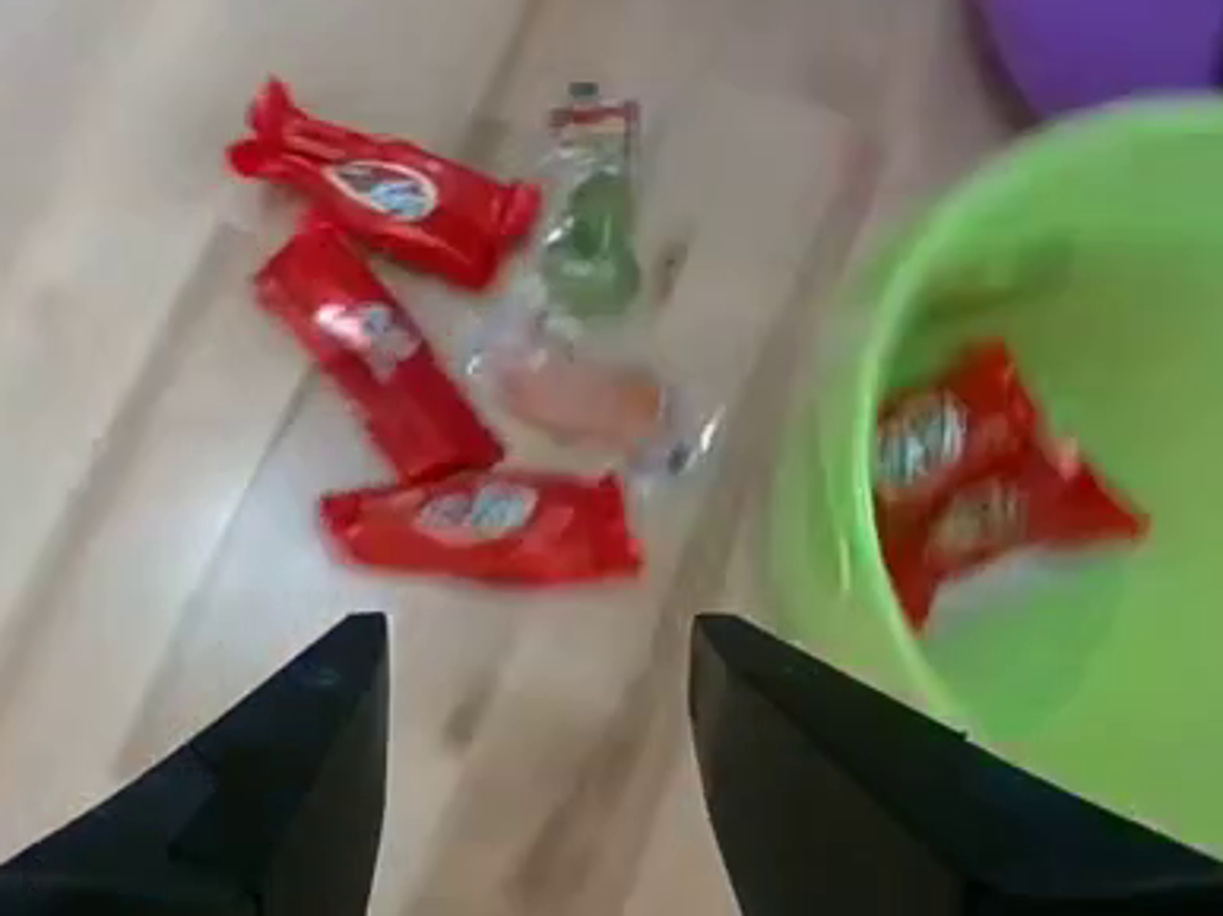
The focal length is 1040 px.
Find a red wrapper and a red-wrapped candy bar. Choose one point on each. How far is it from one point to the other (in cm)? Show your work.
Red wrapper: at (419, 204), depth ≈ 29.3 cm
Red-wrapped candy bar: at (990, 489), depth ≈ 28.0 cm
Gap across the image ≈ 17.6 cm
Depth gap = 29.3 - 28.0 = 1.3 cm
Total distance = sqrt(gap across the image^2 + depth gap^2) = sqrt(17.6^2 + 1.3^2) = 17.6 cm
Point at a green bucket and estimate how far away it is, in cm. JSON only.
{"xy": [1215, 258], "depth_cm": 22.8}
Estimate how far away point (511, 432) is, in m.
0.299
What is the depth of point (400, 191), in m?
0.292
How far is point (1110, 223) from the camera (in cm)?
22.2
